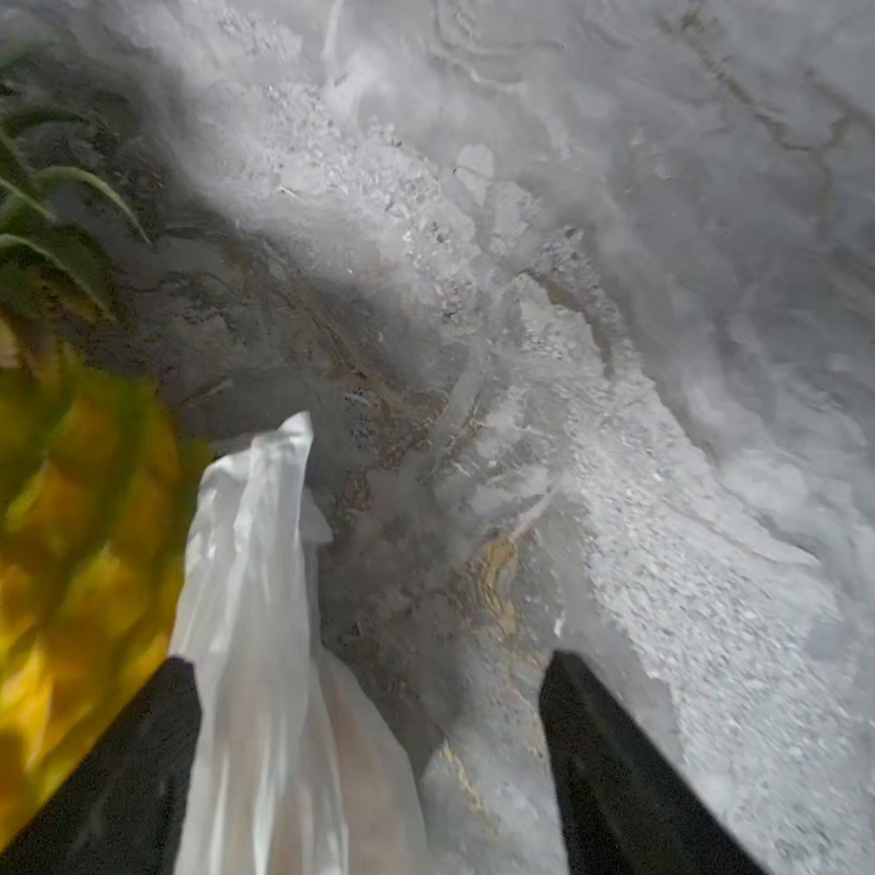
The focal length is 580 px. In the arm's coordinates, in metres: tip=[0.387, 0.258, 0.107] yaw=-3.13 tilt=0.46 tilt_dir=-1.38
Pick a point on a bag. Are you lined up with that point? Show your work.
Bag: at (276, 833)
Spot straight below the gripper: (406, 527)
Gap right in the image ≈ -0.020 m
Gap up in the image ≈ -0.032 m
Image right, in the arm's axes = (cos(yaw), sin(yaw)) = (cos(-3.13), sin(-3.13)) = (-1.000, -0.012)
Image up, in the arm's axes = (-sin(yaw), cos(yaw)) = (0.012, -1.000)
Move = gap right × image right + gap up × image up = -0.020 × (-1.000, -0.012) + (-0.032) × (0.012, -1.000) = (0.020, 0.032) m
New position = tip + move = (0.387, 0.258) + (0.020, 0.032) = (0.407, 0.290) m
Distance to move = √(0.020² + 0.032²) = 0.038 m
Lined up (within 0.02 m)? 0.038 ≥ 0.02, so no
